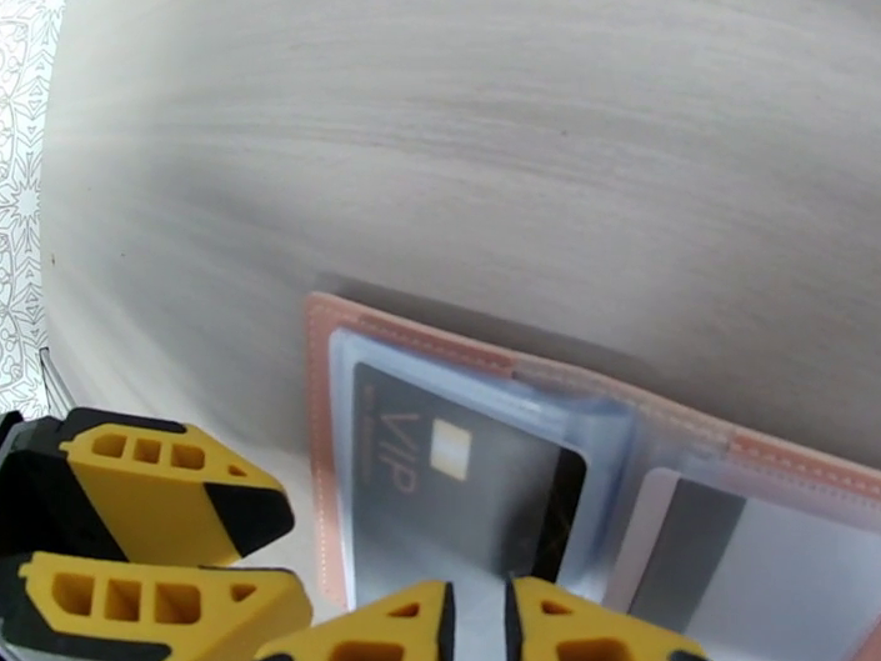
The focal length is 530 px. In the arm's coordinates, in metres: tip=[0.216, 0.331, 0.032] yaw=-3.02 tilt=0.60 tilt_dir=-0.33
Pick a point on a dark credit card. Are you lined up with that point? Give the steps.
Dark credit card: pixel (467, 491)
Where the gripper would land, going straight down: (532, 569)
Offset right in the picture ≈ -0.015 m
Offset up in the picture ≈ 0.015 m
Picture right, in the arm's axes = (cos(yaw), sin(yaw)) = (cos(-3.02), sin(-3.02)) = (-0.993, -0.121)
Picture up, in the arm's axes = (-sin(yaw), cos(yaw)) = (0.121, -0.993)
Move = offset right · picture right + offset up · picture up = -0.015 · (-0.993, -0.121) + 0.015 · (0.121, -0.993) = (0.017, -0.013) m
New position = tip + move = (0.216, 0.331) + (0.017, -0.013) = (0.233, 0.318) m
Distance to move = √(0.017² + (-0.013)²) = 0.021 m
Lined up (within 0.02 m)? 0.021 ≥ 0.02, so no
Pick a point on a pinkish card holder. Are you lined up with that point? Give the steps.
Pinkish card holder: pixel (319, 456)
Where the gripper would land, going straight down: (532, 569)
Offset right in the picture ≈ -0.074 m
Offset up in the picture ≈ 0.004 m
Picture right, in the arm's axes = (cos(yaw), sin(yaw)) = (cos(-3.02), sin(-3.02)) = (-0.993, -0.121)
Picture up, in the arm's axes = (-sin(yaw), cos(yaw)) = (0.121, -0.993)
Move = offset right · picture right + offset up · picture up = -0.074 · (-0.993, -0.121) + 0.004 · (0.121, -0.993) = (0.074, 0.005) m
New position = tip + move = (0.216, 0.331) + (0.074, 0.005) = (0.290, 0.336) m
Distance to move = √(0.074² + 0.005²) = 0.074 m
Lined up (within 0.02 m)? 0.074 ≥ 0.02, so no
